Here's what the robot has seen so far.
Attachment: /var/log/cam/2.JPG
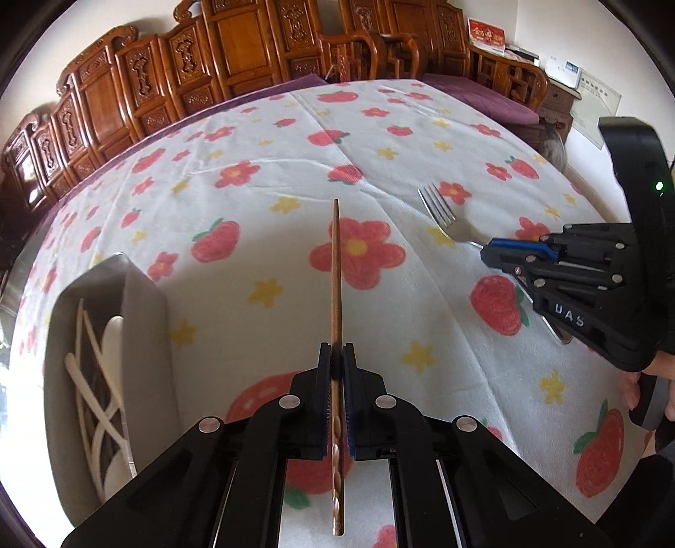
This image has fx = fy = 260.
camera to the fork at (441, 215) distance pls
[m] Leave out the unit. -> 0.21
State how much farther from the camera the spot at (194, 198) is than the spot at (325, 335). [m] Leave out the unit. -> 0.09
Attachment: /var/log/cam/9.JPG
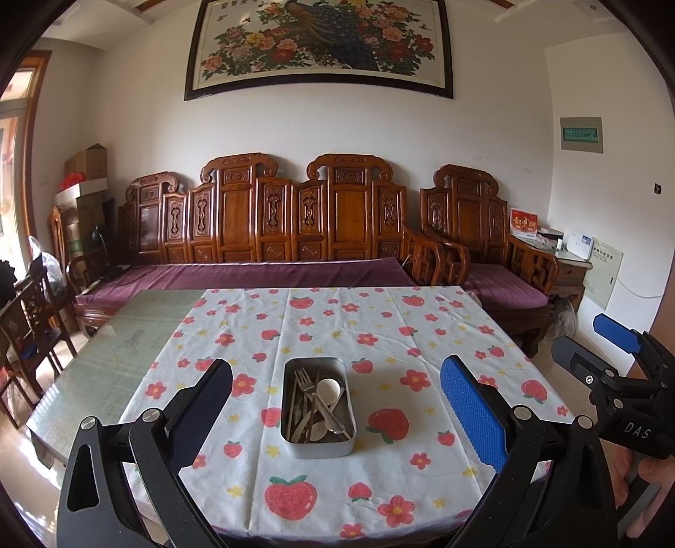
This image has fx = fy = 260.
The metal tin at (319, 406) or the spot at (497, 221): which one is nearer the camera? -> metal tin at (319, 406)
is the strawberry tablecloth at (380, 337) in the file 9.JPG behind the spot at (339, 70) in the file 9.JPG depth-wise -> Nope.
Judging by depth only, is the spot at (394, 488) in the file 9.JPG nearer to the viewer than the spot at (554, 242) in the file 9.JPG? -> Yep.
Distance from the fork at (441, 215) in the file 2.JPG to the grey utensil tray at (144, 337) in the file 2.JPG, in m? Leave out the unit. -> 0.25
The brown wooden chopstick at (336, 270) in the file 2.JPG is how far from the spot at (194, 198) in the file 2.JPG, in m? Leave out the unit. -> 0.21
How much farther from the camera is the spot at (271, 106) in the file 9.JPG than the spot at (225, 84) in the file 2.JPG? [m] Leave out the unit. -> 0.53
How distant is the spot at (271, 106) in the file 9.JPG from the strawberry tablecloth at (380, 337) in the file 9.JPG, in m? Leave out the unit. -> 1.51
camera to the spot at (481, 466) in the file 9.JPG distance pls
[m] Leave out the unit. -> 0.32
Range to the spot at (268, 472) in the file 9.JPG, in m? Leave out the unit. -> 0.33
